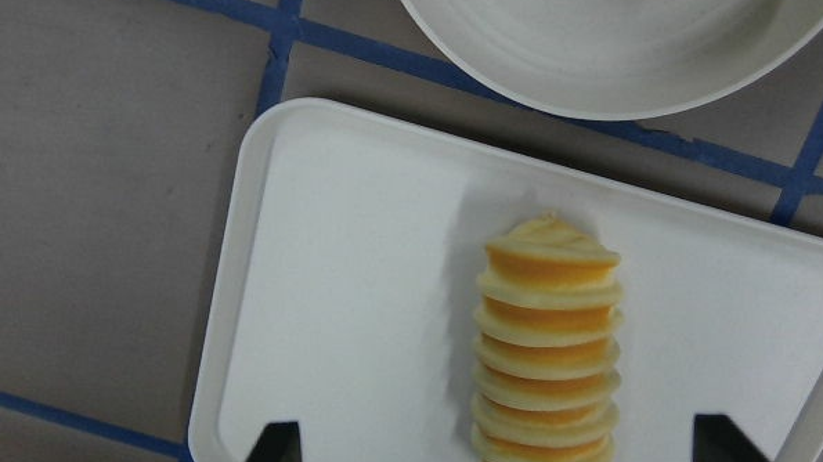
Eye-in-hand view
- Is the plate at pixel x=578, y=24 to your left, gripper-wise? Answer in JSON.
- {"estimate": false}
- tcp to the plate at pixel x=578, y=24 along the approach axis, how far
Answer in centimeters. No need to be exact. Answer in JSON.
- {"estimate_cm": 12}
